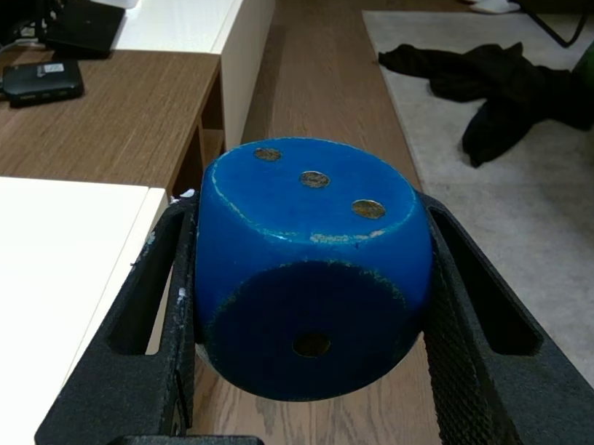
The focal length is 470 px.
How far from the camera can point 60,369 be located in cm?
35.8

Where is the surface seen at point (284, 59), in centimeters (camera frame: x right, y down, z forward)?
(-5.1, -60.0, 178.2)

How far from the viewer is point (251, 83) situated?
123.3 centimetres

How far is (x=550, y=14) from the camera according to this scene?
2213 millimetres

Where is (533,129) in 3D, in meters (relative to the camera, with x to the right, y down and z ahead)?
(0.685, -0.273, 1.457)

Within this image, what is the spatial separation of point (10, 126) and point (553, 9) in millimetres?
2396

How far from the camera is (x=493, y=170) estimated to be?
1.296 meters

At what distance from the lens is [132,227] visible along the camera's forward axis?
471 millimetres

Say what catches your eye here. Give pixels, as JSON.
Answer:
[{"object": "blue die", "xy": [312, 266]}]

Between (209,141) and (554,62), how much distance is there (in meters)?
1.544

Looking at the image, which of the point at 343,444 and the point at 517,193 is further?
the point at 517,193

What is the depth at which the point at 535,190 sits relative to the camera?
1242 mm

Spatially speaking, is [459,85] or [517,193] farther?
[459,85]

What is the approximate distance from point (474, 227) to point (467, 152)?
0.281m

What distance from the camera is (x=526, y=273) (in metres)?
1.029

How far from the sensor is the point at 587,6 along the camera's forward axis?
2231 mm

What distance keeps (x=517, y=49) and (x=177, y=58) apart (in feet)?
4.217
